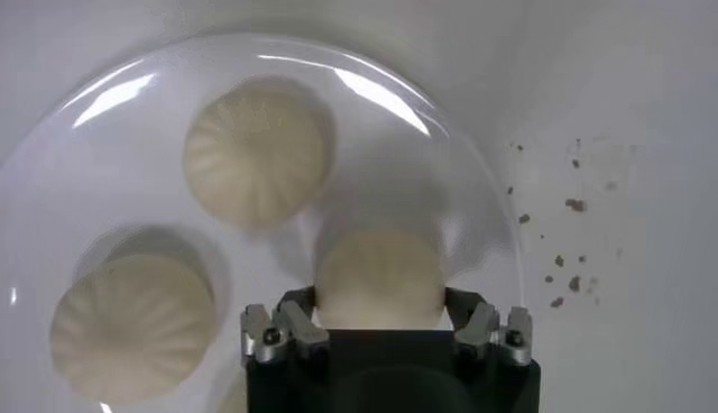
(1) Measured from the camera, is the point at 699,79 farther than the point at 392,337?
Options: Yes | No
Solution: Yes
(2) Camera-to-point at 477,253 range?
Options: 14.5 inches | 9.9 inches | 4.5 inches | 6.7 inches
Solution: 9.9 inches
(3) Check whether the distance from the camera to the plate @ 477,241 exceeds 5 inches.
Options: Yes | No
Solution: Yes
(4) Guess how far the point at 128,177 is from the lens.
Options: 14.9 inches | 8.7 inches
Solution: 8.7 inches
